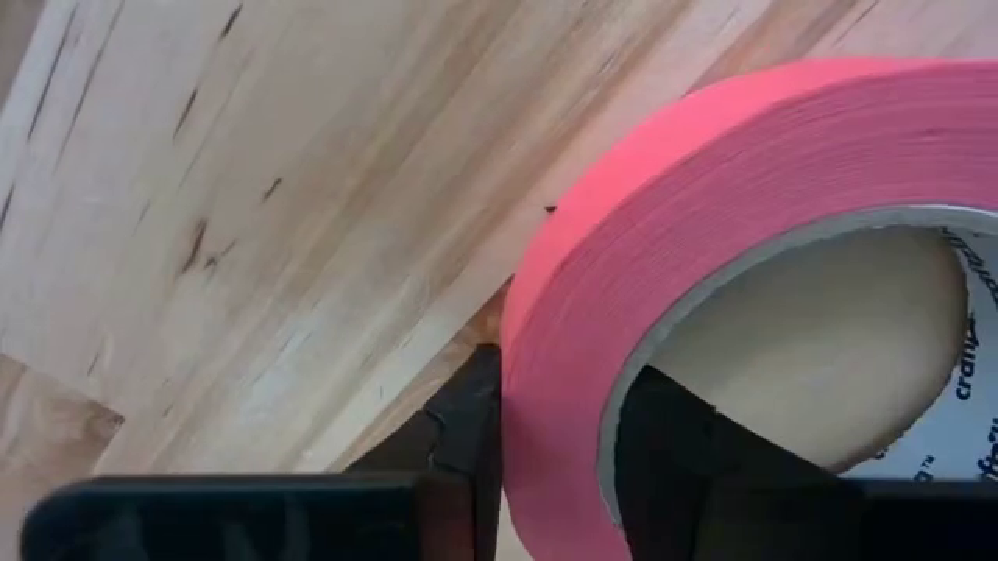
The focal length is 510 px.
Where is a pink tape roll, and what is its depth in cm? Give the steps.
Position in the image: (813, 141)
Edges: (503, 462), (928, 61)
Size in pixels = sqrt((928 - 503)^2 + (462 - 61)^2) = 584 px
Real size: about 8.4 cm
Depth = focal length * real size / size in pixels = 510 * 8.4 / 584 = 7.3 cm
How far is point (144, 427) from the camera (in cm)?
11.2
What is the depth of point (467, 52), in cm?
7.9
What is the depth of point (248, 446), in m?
0.115
